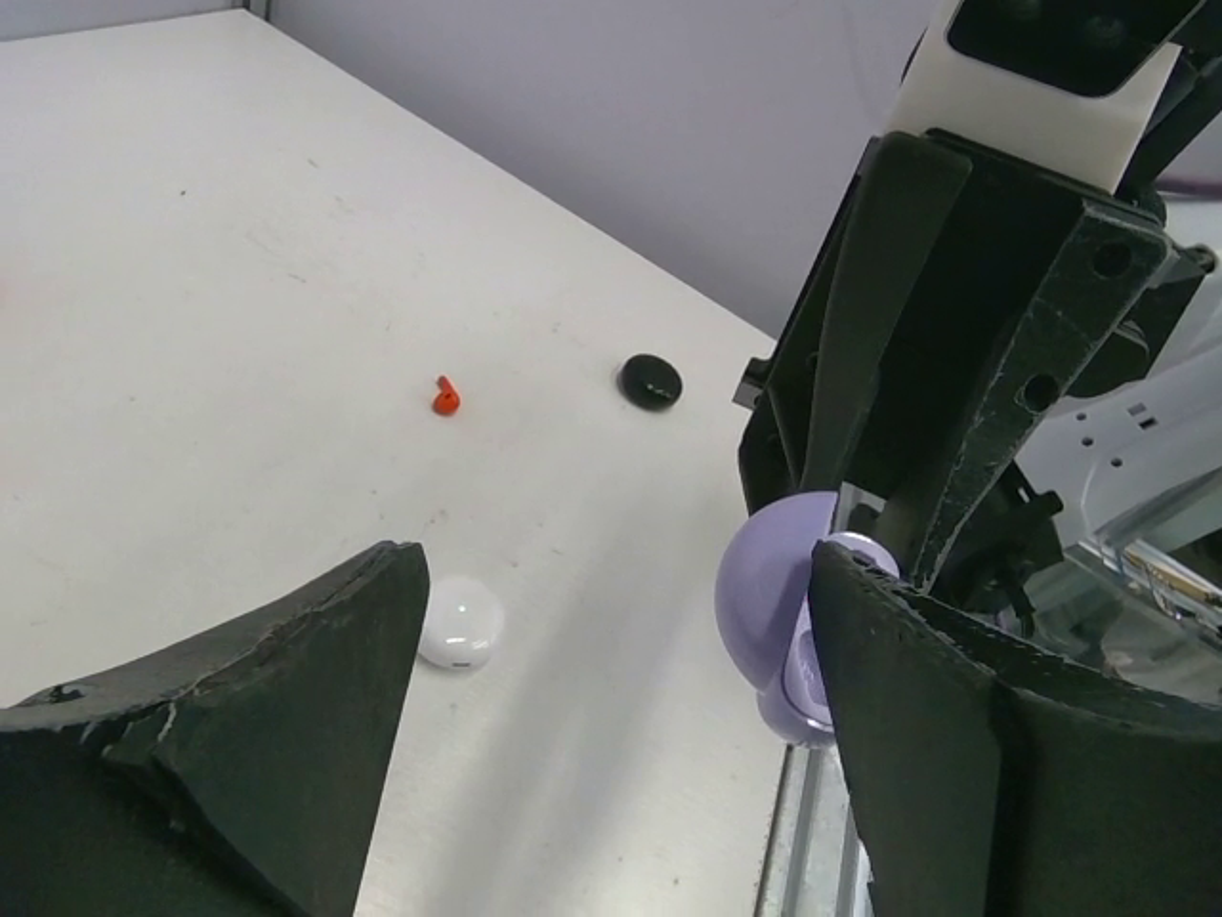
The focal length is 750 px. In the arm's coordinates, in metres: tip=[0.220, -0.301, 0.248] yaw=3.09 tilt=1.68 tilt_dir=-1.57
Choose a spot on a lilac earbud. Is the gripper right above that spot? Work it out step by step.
Lilac earbud: pixel (766, 564)
Spot straight below the gripper: (386, 895)
Gap right in the image ~ 0.031 m
Gap up in the image ~ 0.003 m
Image right, in the arm's axes = (cos(yaw), sin(yaw)) = (cos(3.09), sin(3.09)) = (-0.999, 0.052)
Image up, in the arm's axes = (-sin(yaw), cos(yaw)) = (-0.052, -0.999)
Move = gap right * image right + gap up * image up = 0.031 * (-0.999, 0.052) + 0.003 * (-0.052, -0.999) = (-0.031, -0.001) m
Target = tip + move = (0.220, -0.301) + (-0.031, -0.001) = (0.189, -0.302) m
Length of the move = sqrt((-0.031)**2 + (-0.001)**2) = 0.031 m
Lined up (within 0.02 m)? 0.031 >= 0.02, so no
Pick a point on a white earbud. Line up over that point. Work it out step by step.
White earbud: pixel (464, 619)
Spot straight below the gripper: (386, 895)
Gap right in the image ~ 0.007 m
Gap up in the image ~ 0.122 m
Image right, in the arm's axes = (cos(yaw), sin(yaw)) = (cos(3.09), sin(3.09)) = (-0.999, 0.052)
Image up, in the arm's axes = (-sin(yaw), cos(yaw)) = (-0.052, -0.999)
Move = gap right * image right + gap up * image up = 0.007 * (-0.999, 0.052) + 0.122 * (-0.052, -0.999) = (-0.013, -0.122) m
Target = tip + move = (0.220, -0.301) + (-0.013, -0.122) = (0.207, -0.423) m
Length of the move = sqrt((-0.013)**2 + (-0.122)**2) = 0.123 m
Lined up already (within 0.02 m)? 0.123 >= 0.02, so no
